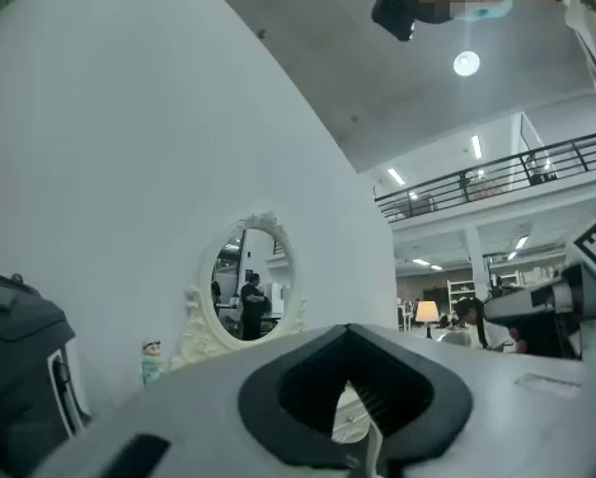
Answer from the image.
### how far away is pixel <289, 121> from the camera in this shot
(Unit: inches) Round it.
51 inches.

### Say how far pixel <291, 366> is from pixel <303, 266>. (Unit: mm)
1083 millimeters.

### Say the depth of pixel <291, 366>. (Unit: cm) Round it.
7 centimeters.

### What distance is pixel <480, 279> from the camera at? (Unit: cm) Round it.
232 centimeters.

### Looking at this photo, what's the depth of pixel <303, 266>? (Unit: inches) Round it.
45 inches.

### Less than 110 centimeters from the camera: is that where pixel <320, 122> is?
No.

